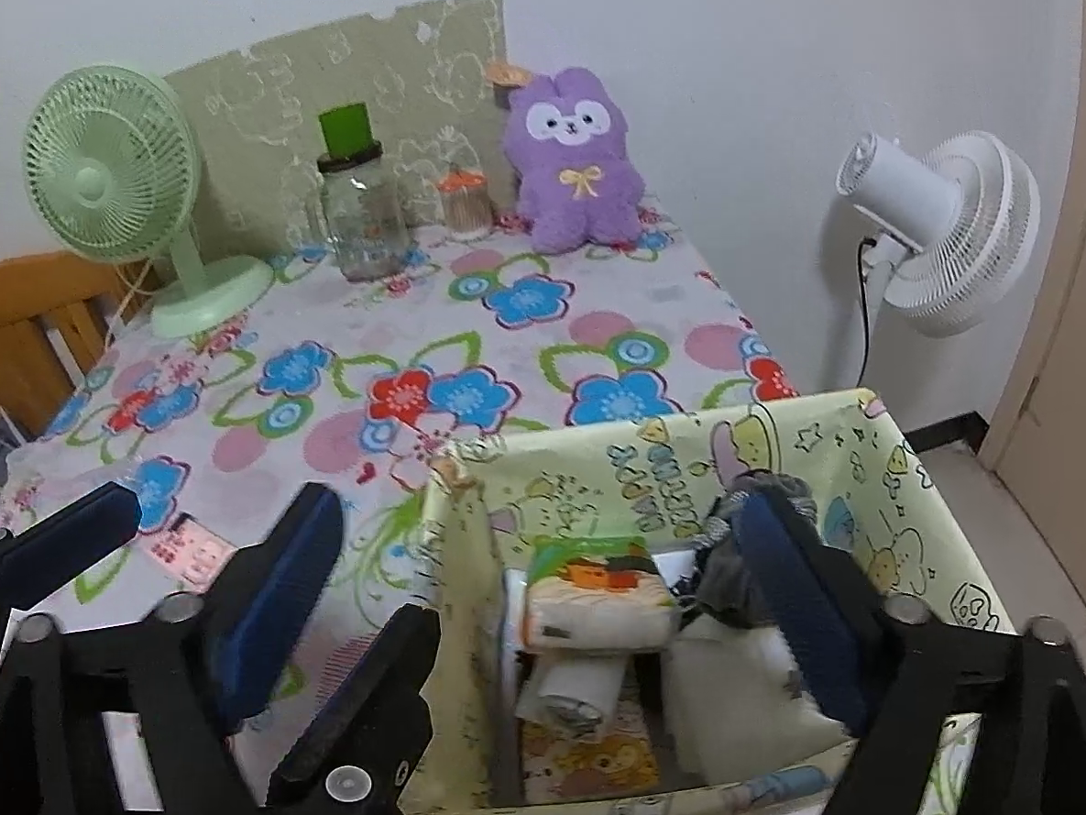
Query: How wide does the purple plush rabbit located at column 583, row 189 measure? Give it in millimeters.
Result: Measured across, the purple plush rabbit located at column 583, row 189 comes to 118 mm.
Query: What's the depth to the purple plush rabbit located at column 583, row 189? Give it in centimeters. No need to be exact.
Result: From where the picture was taken, the purple plush rabbit located at column 583, row 189 is about 57 cm away.
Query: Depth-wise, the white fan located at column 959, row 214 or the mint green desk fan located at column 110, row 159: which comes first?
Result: Of the two, the white fan located at column 959, row 214 and the mint green desk fan located at column 110, row 159, the one nearest the camera is the mint green desk fan.
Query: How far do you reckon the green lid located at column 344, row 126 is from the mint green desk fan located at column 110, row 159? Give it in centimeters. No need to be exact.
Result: Measured point to point, the green lid located at column 344, row 126 and the mint green desk fan located at column 110, row 159 are 24 cm apart.
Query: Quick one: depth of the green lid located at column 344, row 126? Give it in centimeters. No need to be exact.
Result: Looking through the camera, the green lid located at column 344, row 126 is about 52 cm away.
